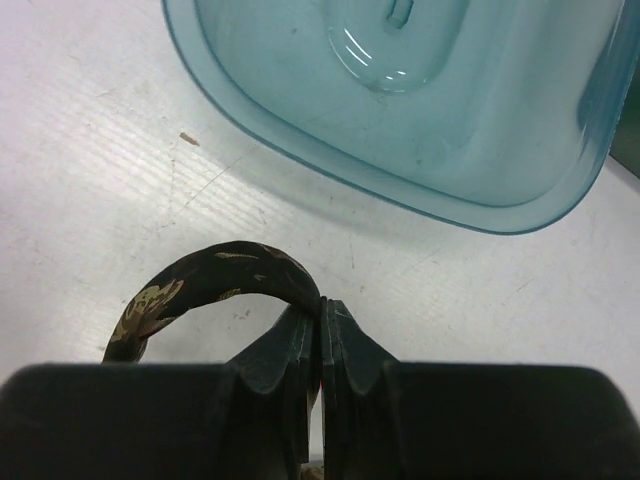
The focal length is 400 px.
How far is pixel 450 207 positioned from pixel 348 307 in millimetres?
104

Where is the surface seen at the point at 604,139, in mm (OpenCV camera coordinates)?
(163, -56, 221)

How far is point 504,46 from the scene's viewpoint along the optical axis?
0.977 ft

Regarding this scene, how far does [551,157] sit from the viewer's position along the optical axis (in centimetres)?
31.2

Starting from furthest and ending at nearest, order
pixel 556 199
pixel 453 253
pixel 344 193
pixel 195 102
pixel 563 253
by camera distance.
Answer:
pixel 563 253
pixel 453 253
pixel 344 193
pixel 195 102
pixel 556 199

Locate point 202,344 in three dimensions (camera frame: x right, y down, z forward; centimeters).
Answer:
(-7.1, 6.5, 24.0)

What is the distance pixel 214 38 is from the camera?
0.239 m

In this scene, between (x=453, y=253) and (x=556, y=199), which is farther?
(x=453, y=253)

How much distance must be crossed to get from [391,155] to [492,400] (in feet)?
0.840

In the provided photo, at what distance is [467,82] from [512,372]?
0.992ft

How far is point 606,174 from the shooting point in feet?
1.076

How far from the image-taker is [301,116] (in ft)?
0.838

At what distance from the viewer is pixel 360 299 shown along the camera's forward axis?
0.268 m

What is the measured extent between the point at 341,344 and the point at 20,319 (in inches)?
8.24

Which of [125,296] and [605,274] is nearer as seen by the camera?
[125,296]

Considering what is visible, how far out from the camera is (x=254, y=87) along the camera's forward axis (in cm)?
24.7

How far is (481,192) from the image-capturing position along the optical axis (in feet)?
0.965
